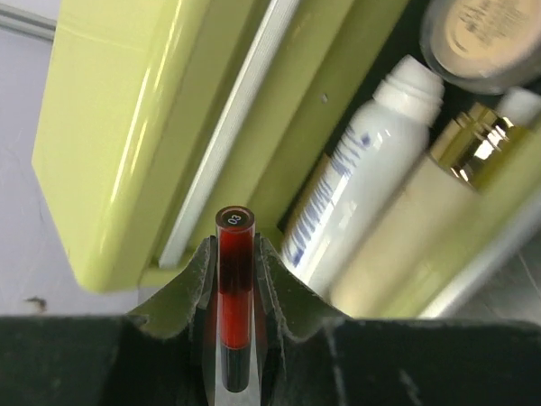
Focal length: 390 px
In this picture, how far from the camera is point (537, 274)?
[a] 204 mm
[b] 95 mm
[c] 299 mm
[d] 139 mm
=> a
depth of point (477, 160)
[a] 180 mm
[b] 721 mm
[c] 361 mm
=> a
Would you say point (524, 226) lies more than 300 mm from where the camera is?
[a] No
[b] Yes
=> a
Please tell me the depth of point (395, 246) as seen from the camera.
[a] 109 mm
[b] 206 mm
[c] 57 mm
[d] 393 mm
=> b
